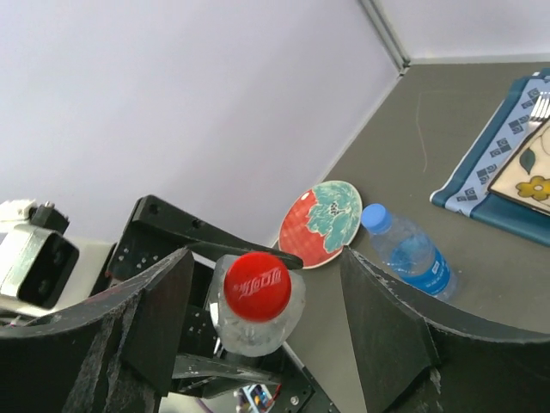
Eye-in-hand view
1. camera frame is x right, y down, z forward. where is the bottle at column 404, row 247, in centimetres?
15.9, 4.7, 41.3
